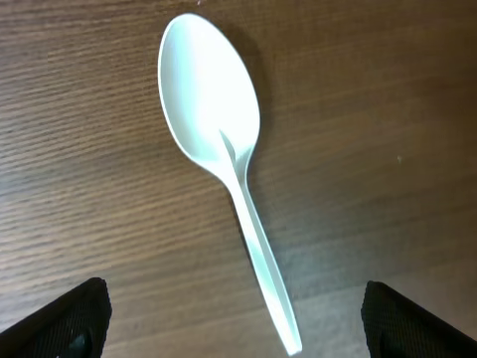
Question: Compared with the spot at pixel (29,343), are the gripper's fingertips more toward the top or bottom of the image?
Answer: top

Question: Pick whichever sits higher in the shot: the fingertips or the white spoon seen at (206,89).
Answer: the white spoon seen at (206,89)

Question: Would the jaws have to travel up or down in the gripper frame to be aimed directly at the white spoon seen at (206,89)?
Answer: up

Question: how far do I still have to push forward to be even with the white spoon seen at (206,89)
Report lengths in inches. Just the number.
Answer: 2.4

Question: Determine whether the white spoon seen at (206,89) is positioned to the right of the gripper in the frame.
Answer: no

